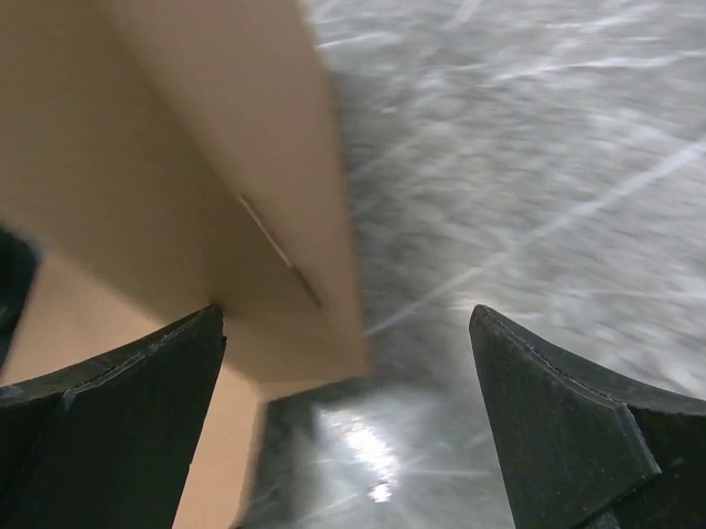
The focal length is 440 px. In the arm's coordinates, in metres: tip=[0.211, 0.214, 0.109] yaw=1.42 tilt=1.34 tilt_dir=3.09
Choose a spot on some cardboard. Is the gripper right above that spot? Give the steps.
Cardboard: at (170, 157)
Where the gripper would land: (425, 370)
Gap right in the picture ≈ -0.013 m
Gap up in the picture ≈ 0.019 m
Picture right, in the arm's axes = (cos(yaw), sin(yaw)) = (cos(1.42), sin(1.42)) = (0.150, 0.989)
Picture up, in the arm's axes = (-sin(yaw), cos(yaw)) = (-0.989, 0.150)
Move = gap right × picture right + gap up × picture up = -0.013 × (0.150, 0.989) + 0.019 × (-0.989, 0.150) = (-0.021, -0.010) m
Goal = tip + move = (0.211, 0.214) + (-0.021, -0.010) = (0.190, 0.204) m
Distance to move = √((-0.021)² + (-0.010)²) = 0.023 m
Lined up (within 0.02 m)? 0.023 ≥ 0.02, so no
